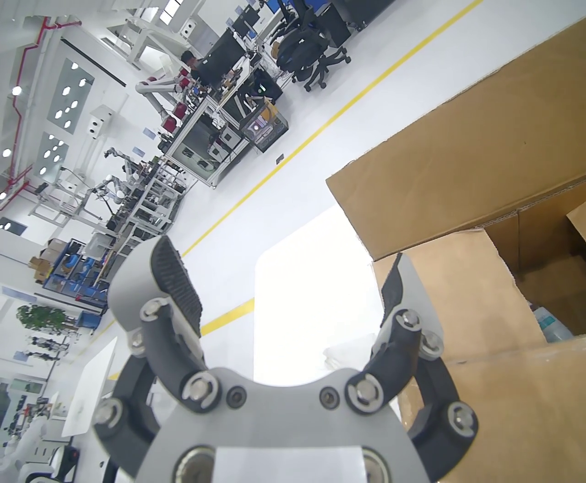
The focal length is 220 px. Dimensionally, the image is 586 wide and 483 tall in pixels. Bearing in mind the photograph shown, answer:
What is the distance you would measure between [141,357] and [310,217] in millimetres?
1600

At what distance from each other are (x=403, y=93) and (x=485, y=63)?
518mm

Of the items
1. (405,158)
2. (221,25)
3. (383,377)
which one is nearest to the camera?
(383,377)

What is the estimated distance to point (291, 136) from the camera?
2.508m

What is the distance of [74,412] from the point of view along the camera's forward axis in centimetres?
140.2

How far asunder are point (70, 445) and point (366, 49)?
6168mm

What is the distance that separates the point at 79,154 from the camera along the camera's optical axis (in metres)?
4.922

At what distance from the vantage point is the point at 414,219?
0.245 m

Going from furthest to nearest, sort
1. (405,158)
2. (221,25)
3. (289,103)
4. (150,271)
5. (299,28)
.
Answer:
(221,25)
(289,103)
(299,28)
(405,158)
(150,271)

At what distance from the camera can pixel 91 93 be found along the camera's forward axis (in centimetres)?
476.4

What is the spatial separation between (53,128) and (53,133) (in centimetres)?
10.6

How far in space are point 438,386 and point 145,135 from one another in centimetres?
685.6

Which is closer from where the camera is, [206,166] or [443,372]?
[443,372]

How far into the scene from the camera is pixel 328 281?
1.690 feet

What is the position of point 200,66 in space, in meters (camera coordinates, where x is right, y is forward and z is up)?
(-1.064, 2.619, 2.236)

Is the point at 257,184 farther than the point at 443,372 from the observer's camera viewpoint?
Yes

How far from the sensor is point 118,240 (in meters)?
4.305

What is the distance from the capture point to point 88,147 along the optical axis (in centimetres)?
497.9

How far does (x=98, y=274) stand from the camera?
435.8 centimetres

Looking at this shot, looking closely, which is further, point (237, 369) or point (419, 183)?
point (237, 369)

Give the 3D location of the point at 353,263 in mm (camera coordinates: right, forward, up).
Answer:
(152, 491, -43)

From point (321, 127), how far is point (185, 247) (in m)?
2.473

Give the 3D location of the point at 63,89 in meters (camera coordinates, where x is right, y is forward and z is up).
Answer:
(-5.116, 4.495, 3.566)
